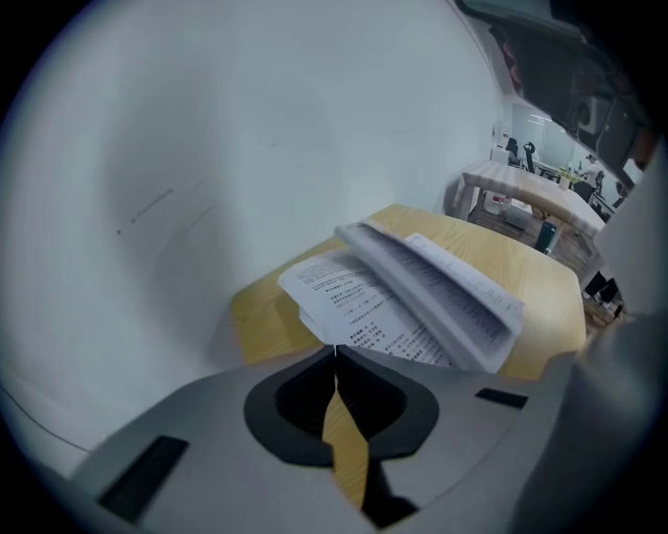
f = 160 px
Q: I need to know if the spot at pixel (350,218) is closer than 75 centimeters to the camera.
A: yes
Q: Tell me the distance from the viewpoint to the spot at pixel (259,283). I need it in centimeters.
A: approximately 35.7 centimeters
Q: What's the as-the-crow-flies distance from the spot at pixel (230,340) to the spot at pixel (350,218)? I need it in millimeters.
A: approximately 506 millimeters
